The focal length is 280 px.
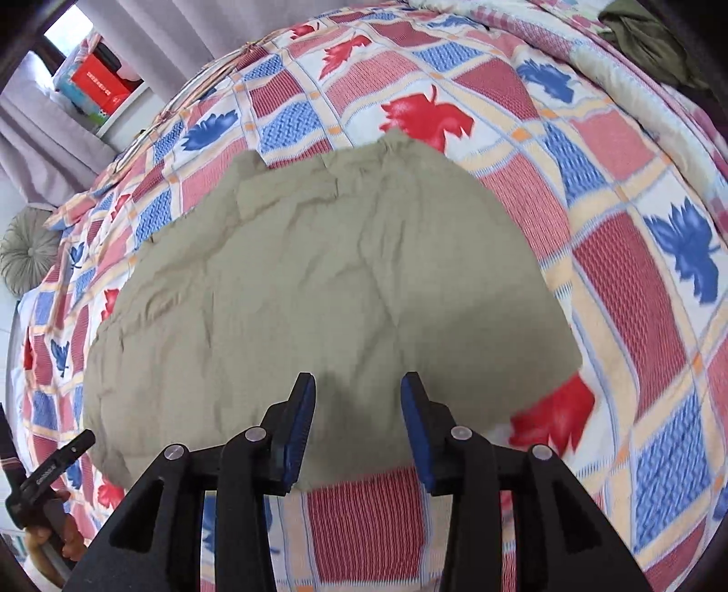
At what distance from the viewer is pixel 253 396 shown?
0.503 ft

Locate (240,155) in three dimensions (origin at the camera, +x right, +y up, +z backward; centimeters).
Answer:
(-12.1, 16.1, -24.0)

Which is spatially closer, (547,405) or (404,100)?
(547,405)

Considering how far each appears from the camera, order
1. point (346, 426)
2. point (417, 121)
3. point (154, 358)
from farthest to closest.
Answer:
point (417, 121) > point (154, 358) > point (346, 426)

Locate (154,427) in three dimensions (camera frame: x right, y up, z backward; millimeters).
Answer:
(-162, -93, -167)

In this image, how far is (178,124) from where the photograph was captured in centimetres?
45.6

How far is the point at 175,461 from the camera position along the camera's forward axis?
0.060 m

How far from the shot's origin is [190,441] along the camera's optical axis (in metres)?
0.154

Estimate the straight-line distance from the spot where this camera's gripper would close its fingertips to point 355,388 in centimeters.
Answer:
1.1

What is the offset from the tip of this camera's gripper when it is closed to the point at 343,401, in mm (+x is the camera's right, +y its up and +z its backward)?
(-8, -10, -11)

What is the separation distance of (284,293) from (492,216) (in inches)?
5.48

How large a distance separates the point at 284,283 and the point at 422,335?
0.091 meters

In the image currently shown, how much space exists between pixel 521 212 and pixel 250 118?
0.447m

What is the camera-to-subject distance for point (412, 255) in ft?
0.508

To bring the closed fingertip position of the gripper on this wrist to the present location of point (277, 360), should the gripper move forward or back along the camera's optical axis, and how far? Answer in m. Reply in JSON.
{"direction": "forward", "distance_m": 0.028}

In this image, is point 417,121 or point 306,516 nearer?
point 306,516

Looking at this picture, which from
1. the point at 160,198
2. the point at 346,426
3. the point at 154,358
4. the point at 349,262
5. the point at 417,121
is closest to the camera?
the point at 346,426

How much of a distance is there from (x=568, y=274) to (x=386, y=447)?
0.166m

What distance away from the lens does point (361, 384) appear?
140mm

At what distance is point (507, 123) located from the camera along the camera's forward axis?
20.1 cm

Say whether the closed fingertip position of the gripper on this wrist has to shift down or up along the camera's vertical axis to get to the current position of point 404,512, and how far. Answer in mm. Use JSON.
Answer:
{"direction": "down", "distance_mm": 105}

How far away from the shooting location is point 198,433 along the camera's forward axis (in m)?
0.154

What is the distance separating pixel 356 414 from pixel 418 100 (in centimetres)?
32.8

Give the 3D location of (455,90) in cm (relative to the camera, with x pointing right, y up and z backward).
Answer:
(12.0, 26.6, -24.4)

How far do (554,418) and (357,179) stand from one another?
8.52 inches

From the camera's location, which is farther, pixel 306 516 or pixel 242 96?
pixel 242 96

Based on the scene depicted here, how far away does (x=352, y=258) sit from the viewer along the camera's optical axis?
0.540ft
